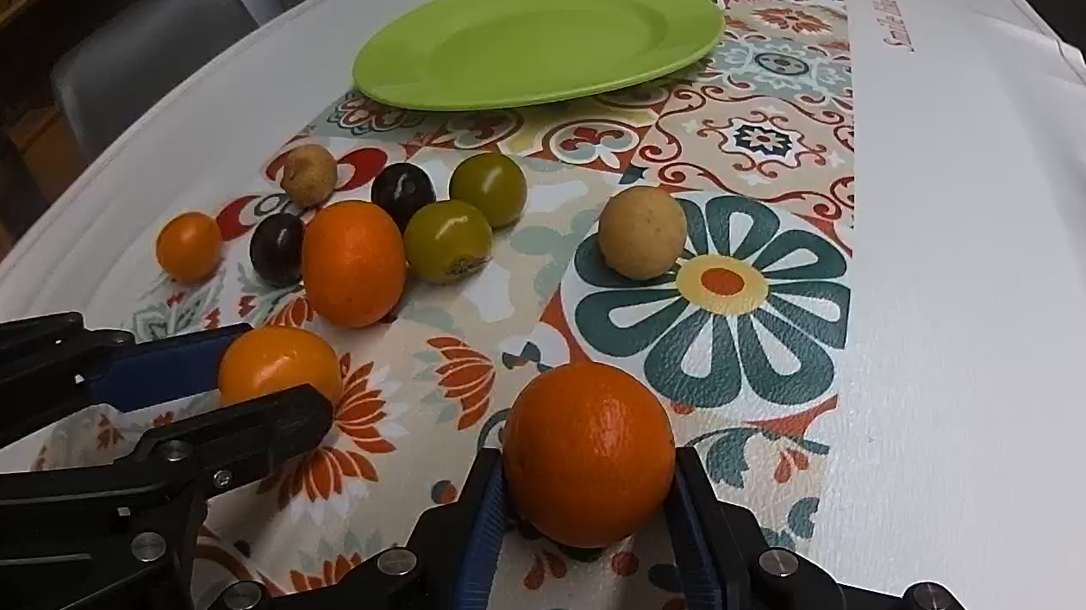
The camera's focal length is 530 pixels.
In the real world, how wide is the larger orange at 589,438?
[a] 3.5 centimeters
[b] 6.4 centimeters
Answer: a
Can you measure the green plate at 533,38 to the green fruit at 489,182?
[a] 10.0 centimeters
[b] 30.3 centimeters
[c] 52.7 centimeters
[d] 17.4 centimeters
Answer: d
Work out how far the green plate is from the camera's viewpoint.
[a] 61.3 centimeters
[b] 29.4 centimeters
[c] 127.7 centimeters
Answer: b
